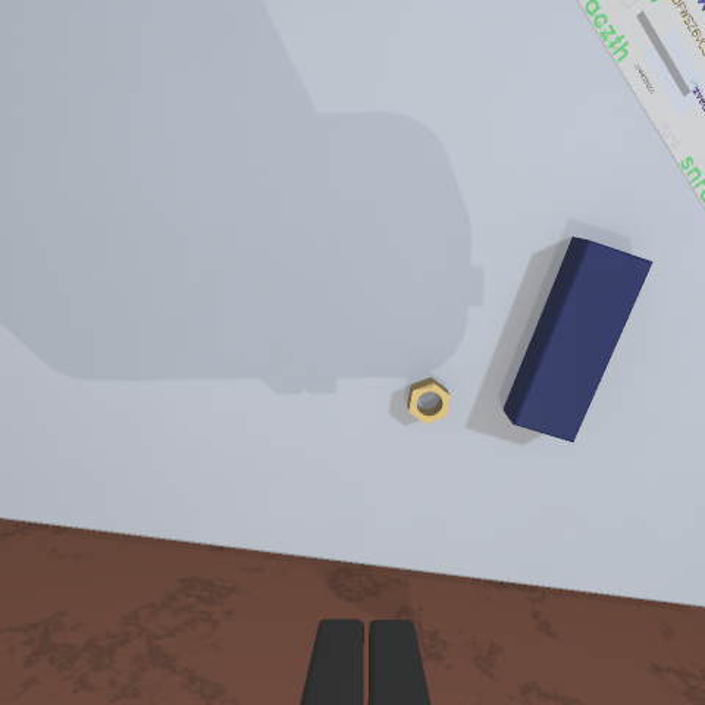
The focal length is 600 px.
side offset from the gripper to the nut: Right 2.2 centimeters
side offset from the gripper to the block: Right 6.4 centimeters
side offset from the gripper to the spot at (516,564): Right 5.5 centimeters
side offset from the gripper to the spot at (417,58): Right 1.4 centimeters
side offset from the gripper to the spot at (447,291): Right 2.6 centimeters
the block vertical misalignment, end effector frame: Up 4.6 centimeters
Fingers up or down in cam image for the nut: Up
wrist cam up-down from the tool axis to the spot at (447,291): Up 5.9 centimeters
